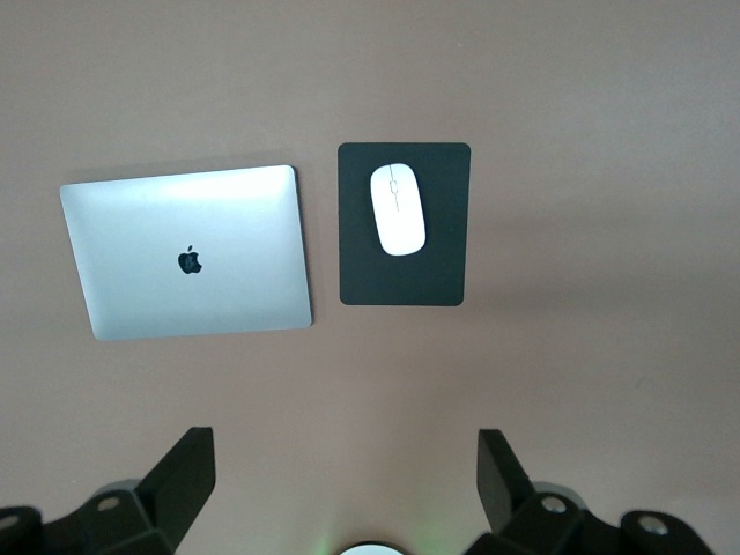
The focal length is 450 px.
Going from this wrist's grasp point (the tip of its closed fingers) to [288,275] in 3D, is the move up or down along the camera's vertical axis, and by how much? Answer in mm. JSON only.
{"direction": "up", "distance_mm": 71}

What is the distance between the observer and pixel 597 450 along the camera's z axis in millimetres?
643

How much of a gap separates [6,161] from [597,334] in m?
0.803

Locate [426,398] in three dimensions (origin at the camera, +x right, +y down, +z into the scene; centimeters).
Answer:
(7.4, 16.3, 63.0)

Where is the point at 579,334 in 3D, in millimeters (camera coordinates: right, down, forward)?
(279, 71, 605)

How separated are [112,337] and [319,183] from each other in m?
0.357

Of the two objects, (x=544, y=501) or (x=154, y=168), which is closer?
(x=544, y=501)

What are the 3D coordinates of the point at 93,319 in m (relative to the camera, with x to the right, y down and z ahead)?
(-0.384, 0.051, 0.608)

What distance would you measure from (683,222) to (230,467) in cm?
70.9

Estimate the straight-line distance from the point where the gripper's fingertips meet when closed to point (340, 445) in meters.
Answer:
0.516

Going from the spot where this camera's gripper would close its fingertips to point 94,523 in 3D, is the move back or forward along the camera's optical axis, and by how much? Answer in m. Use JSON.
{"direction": "back", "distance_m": 0.067}

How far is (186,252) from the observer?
58.1 centimetres

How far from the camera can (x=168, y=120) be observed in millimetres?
551

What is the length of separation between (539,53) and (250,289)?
18.11 inches

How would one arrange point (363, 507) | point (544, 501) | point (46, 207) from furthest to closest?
point (363, 507) > point (46, 207) > point (544, 501)

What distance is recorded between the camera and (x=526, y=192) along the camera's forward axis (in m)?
0.563

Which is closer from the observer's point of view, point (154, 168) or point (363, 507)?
point (154, 168)

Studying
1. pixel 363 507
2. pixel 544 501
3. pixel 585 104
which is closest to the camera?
pixel 544 501

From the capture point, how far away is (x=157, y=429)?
64.8 cm

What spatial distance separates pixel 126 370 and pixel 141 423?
8.4cm

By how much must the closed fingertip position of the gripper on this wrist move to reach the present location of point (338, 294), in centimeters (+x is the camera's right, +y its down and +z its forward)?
(-3.7, -4.7, 43.3)

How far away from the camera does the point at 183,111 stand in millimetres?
548

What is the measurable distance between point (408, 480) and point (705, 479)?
434 mm

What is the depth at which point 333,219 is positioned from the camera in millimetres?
575

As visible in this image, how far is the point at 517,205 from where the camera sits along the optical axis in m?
0.567

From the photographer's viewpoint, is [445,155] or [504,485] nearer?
[504,485]

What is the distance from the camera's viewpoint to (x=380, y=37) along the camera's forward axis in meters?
0.525
